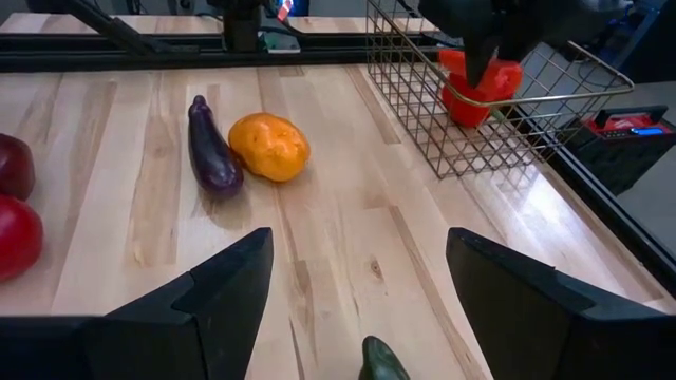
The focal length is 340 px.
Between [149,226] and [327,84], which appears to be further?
[327,84]

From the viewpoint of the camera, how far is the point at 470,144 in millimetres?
456

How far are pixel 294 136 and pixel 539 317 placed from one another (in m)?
0.302

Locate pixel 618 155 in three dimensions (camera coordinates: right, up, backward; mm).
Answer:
(1153, 131, -1386)

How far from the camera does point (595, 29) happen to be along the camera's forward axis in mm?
282

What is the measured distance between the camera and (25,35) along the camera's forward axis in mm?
475

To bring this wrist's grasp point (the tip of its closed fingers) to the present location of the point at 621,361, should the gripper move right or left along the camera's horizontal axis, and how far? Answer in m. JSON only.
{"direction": "right", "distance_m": 0.032}

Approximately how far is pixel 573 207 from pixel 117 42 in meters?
0.615

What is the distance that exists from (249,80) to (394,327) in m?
0.392

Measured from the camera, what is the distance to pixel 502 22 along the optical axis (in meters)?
0.313

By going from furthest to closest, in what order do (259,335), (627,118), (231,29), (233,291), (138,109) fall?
1. (627,118)
2. (231,29)
3. (138,109)
4. (259,335)
5. (233,291)

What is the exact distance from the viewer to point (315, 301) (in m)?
0.285

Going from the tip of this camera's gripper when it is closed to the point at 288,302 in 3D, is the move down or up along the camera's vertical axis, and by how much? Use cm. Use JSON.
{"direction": "down", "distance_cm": 7.6}

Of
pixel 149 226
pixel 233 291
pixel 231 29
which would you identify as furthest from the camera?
pixel 231 29

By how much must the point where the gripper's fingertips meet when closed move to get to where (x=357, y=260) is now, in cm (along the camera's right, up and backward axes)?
(0.9, -4.8, -20.7)

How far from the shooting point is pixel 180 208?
0.334 meters

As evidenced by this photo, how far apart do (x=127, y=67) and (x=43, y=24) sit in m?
0.212

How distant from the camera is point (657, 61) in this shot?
2.537 meters

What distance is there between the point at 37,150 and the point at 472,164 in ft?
1.624

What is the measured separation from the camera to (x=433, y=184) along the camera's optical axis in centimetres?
39.5

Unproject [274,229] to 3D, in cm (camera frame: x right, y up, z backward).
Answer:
(-6.0, -4.0, -32.9)

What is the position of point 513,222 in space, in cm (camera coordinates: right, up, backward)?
(19.2, -3.7, -36.9)

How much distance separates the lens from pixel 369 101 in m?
0.498

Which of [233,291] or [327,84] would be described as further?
[327,84]

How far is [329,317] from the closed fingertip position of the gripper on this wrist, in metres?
0.190

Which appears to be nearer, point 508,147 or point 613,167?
point 508,147

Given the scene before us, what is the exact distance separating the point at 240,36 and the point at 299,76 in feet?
0.333
